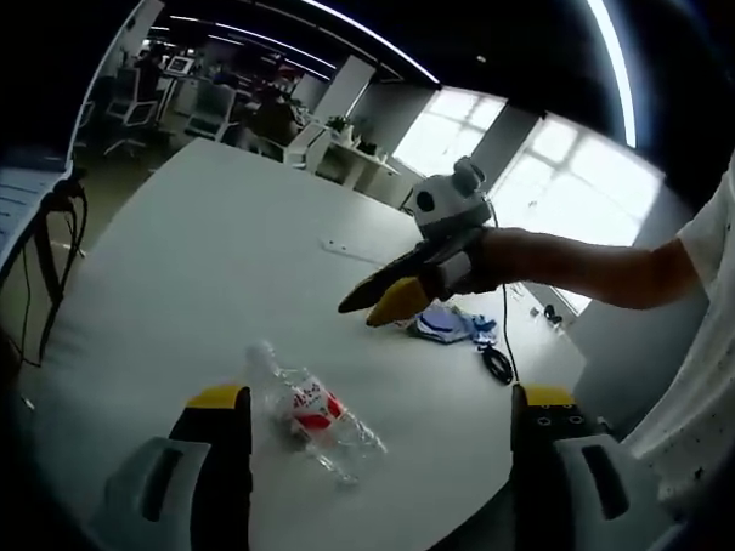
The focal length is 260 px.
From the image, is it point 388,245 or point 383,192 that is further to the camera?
point 383,192

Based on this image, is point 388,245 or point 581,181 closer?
point 388,245

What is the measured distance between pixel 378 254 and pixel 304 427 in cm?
55.5

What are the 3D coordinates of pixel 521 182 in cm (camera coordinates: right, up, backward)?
(182.2, 111.7, -249.1)

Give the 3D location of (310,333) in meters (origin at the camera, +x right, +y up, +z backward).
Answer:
(-0.081, -0.081, -0.349)

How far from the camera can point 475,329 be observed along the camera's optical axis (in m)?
0.606

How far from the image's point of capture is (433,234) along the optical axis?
27.2 centimetres

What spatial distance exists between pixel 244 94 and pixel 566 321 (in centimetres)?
399.3

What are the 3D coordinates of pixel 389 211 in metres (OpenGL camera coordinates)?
(0.104, 0.309, -1.208)

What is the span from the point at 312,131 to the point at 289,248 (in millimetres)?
2209

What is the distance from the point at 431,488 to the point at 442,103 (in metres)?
5.051

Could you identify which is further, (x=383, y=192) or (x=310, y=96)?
(x=310, y=96)

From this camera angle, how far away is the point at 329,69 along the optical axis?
4673 millimetres

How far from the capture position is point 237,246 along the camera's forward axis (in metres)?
0.404

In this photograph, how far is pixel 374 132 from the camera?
5213 millimetres

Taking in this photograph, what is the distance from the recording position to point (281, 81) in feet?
14.905

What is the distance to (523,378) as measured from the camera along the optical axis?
570 millimetres

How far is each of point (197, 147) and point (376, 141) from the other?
5.199 meters

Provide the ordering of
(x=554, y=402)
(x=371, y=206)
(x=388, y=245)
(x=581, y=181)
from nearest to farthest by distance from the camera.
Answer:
(x=554, y=402) → (x=388, y=245) → (x=371, y=206) → (x=581, y=181)

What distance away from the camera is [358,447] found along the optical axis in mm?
202

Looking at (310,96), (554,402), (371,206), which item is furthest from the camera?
(310,96)

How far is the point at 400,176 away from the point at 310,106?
11.957ft

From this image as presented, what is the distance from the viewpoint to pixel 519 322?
96.6cm
